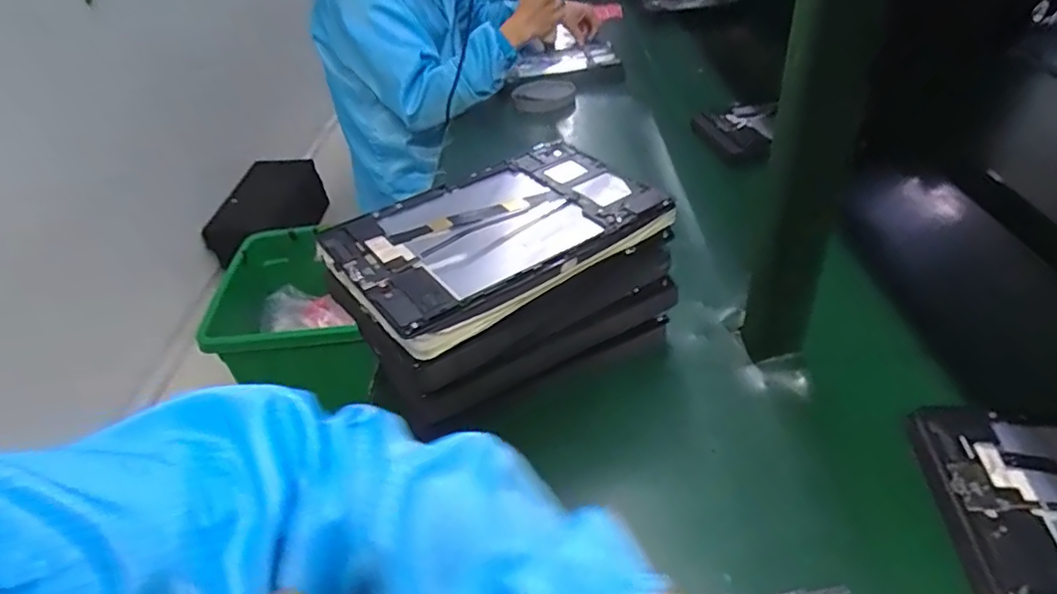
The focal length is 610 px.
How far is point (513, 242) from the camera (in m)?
0.48
